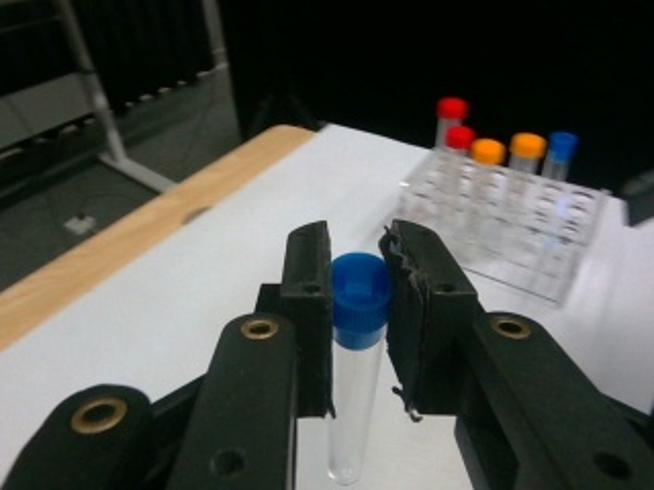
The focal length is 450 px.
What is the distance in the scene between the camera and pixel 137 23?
2.105 metres

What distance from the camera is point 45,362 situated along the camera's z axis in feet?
1.130

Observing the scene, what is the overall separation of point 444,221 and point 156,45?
2294 millimetres

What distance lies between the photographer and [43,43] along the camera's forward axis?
1.478 m

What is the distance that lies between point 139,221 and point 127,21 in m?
1.991

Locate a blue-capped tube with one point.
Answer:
(354, 368)

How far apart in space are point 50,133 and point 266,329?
2297 millimetres

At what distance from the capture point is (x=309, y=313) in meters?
0.074

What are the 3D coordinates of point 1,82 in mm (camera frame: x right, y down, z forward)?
(-1073, -535, 1425)

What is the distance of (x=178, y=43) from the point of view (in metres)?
2.322

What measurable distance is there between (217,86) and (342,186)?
217.9 cm

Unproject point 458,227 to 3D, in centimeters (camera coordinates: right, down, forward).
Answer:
(11.7, -1.5, 39.9)

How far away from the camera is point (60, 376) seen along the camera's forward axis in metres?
0.334

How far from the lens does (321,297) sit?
74 mm

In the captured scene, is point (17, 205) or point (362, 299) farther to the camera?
point (17, 205)

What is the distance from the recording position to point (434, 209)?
41.1 centimetres

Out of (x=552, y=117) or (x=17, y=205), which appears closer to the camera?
(x=552, y=117)

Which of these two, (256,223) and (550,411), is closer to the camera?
(550,411)
